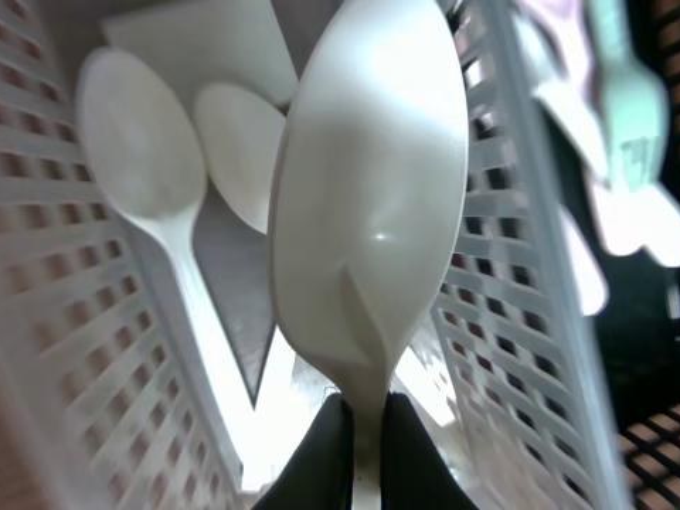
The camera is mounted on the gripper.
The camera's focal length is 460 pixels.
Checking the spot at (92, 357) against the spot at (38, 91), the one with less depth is the spot at (92, 357).
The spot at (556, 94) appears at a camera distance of 7.3in.
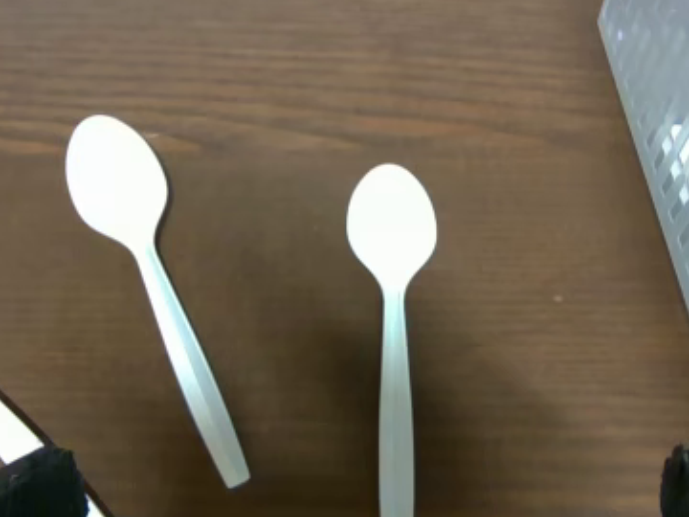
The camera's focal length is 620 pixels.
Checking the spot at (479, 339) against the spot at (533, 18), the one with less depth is the spot at (479, 339).
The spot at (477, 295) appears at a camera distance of 9.6in.
